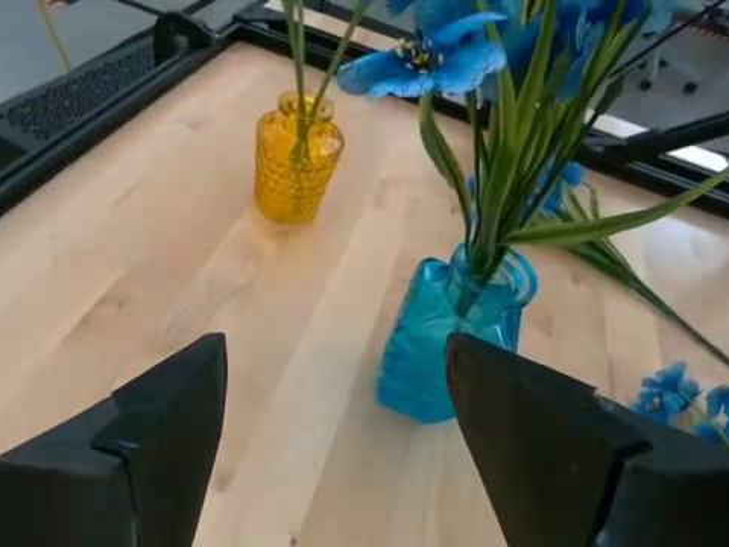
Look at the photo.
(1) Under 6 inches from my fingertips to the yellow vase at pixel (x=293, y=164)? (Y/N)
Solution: N
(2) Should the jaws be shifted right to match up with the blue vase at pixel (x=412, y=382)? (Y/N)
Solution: Y
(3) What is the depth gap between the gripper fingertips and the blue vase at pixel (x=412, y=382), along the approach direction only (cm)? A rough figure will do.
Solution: Approximately 17 centimeters.
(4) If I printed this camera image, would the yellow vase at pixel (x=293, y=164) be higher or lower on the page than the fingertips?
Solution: Higher.
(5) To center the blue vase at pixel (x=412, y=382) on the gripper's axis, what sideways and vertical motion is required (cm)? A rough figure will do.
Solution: Right 6 centimeters and down 11 centimeters.
